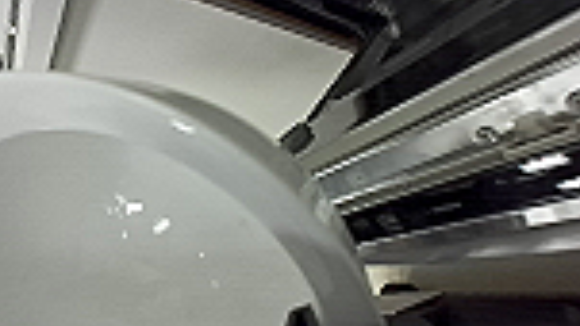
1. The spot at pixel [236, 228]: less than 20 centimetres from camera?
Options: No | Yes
Yes
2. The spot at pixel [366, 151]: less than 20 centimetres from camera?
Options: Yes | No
No
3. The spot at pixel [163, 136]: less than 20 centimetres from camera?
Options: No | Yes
Yes
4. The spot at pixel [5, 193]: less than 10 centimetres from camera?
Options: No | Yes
No
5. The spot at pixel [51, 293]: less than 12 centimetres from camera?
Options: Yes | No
No
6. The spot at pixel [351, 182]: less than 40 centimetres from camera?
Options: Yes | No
Yes
